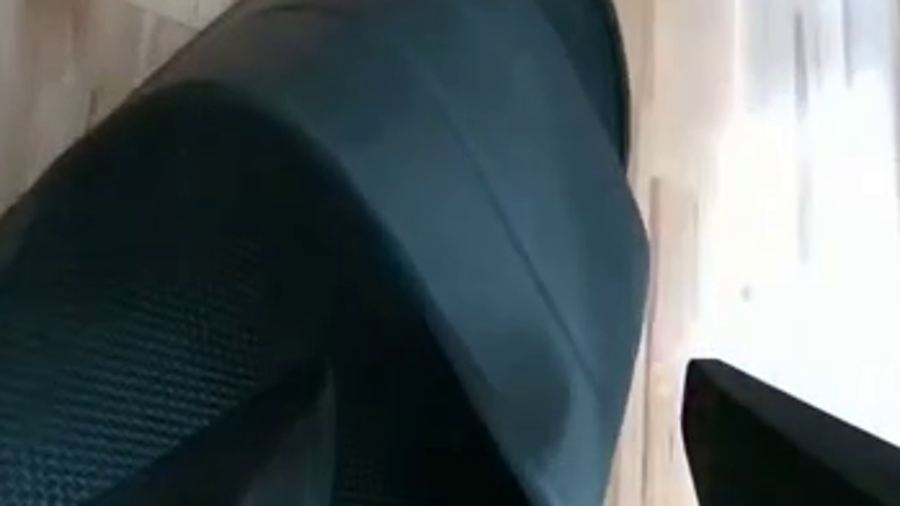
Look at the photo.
How distant is the black slide seen at 205,465 from the gripper fingertips, in centimeters?
~4.7 cm.

